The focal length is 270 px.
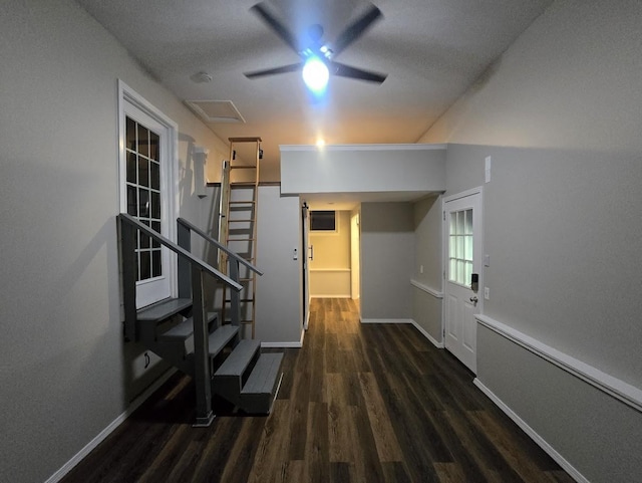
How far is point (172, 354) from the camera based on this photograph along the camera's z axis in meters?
2.16

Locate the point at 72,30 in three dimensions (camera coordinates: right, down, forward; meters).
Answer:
(-1.62, -1.38, 1.75)

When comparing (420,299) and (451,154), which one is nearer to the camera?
(451,154)

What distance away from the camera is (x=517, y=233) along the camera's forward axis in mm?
2158

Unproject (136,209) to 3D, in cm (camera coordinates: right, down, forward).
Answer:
(-171, -30, 249)

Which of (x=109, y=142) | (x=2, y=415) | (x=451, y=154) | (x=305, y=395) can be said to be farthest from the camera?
(x=451, y=154)

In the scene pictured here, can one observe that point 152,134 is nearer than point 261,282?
Yes

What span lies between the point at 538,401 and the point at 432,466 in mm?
884

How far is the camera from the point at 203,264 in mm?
2047

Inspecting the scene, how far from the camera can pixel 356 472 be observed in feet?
5.49

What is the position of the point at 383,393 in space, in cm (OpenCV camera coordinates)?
(59, 143, 254)

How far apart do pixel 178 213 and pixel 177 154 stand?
665 mm

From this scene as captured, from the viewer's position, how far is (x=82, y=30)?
5.99ft

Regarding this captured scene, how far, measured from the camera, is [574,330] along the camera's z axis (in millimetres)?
1655

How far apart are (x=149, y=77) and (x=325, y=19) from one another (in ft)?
5.79

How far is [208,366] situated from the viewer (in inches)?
84.1

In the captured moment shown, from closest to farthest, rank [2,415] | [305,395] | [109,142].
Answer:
[2,415] → [109,142] → [305,395]

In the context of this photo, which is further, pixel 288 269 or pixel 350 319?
pixel 350 319

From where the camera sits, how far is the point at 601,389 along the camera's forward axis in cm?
143

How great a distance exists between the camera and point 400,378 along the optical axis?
281 cm

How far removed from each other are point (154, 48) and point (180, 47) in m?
0.21

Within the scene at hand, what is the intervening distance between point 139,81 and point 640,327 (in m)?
3.85

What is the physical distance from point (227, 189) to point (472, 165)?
114 inches
